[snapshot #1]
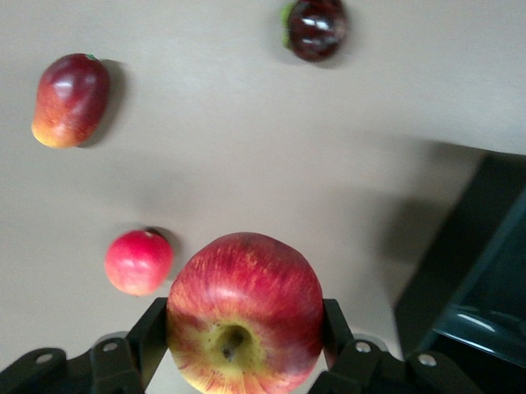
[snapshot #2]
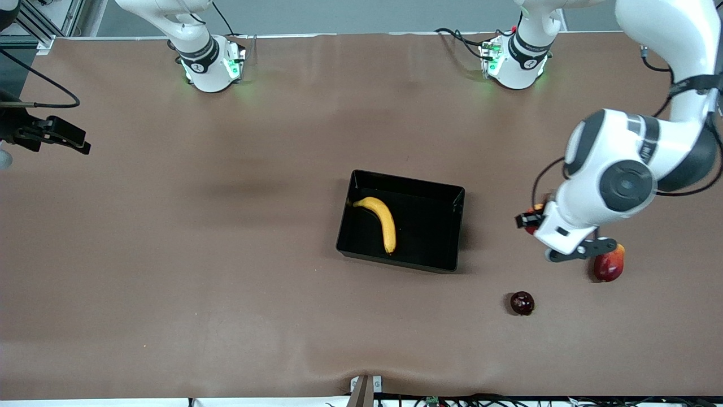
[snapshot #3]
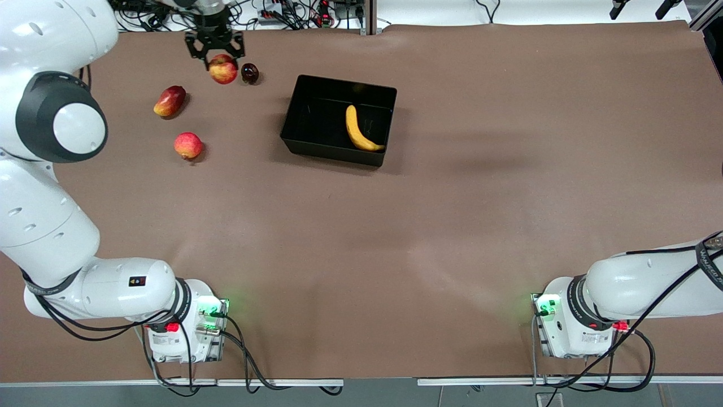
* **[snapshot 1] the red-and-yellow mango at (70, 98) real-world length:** 4.1 inches
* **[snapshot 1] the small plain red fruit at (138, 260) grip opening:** 3.0 inches
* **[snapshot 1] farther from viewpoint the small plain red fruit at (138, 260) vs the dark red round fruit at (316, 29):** The small plain red fruit
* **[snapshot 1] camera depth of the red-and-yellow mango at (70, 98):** 13.1 inches
